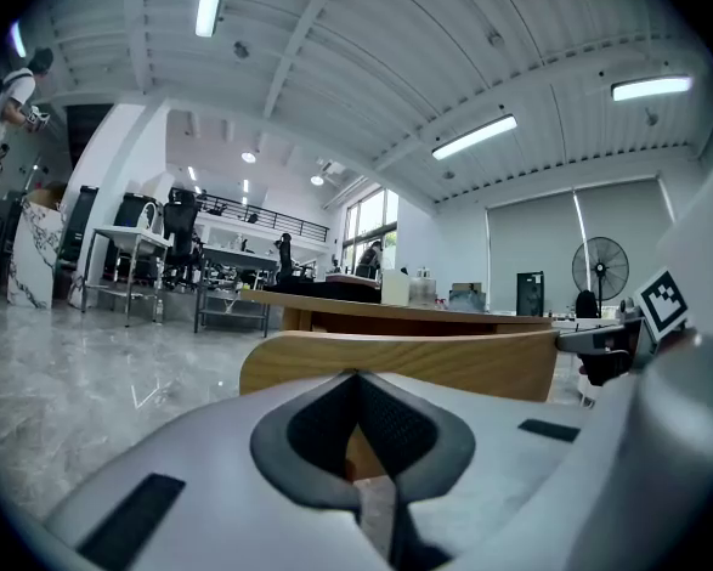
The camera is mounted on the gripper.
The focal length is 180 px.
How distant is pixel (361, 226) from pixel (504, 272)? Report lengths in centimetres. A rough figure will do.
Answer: 513
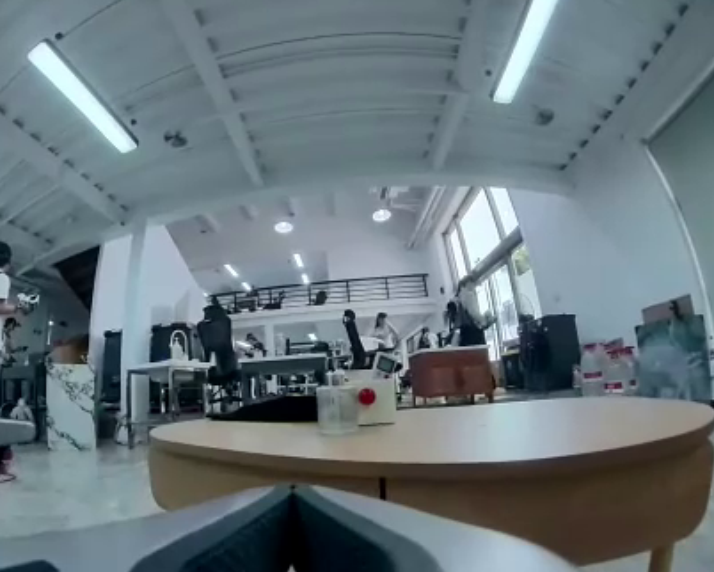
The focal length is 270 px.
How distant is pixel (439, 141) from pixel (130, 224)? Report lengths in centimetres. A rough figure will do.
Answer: 367
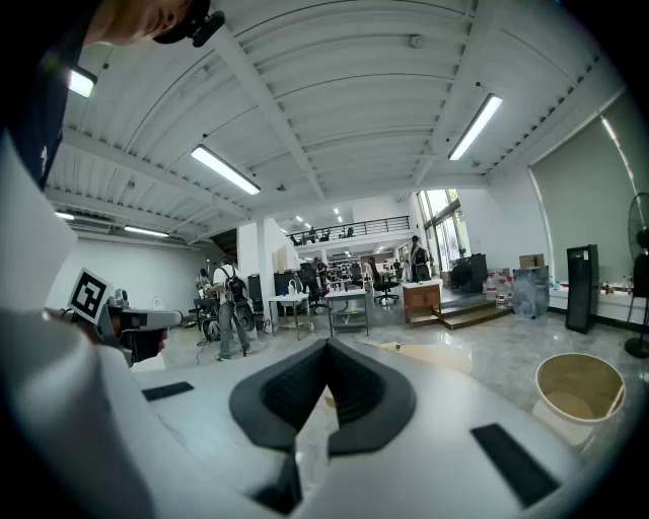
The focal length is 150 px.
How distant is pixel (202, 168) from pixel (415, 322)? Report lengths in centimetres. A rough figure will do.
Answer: 439
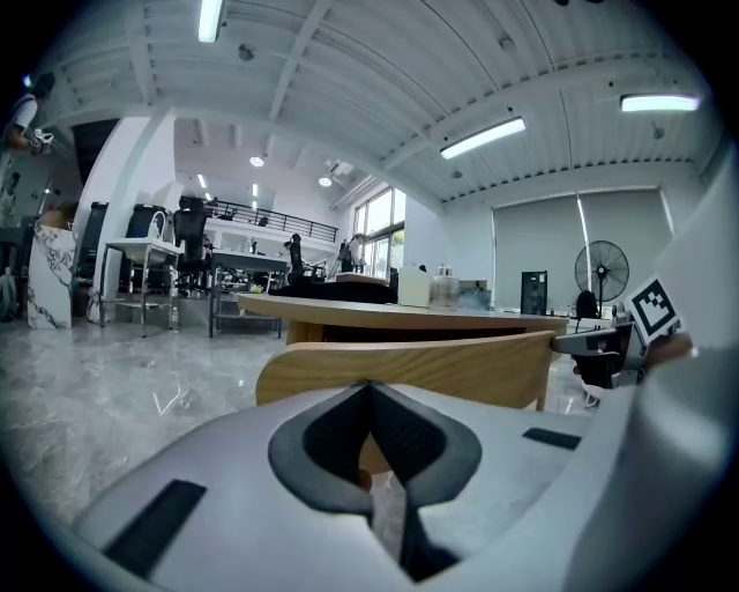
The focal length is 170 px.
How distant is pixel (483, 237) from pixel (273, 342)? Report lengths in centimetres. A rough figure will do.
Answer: 407
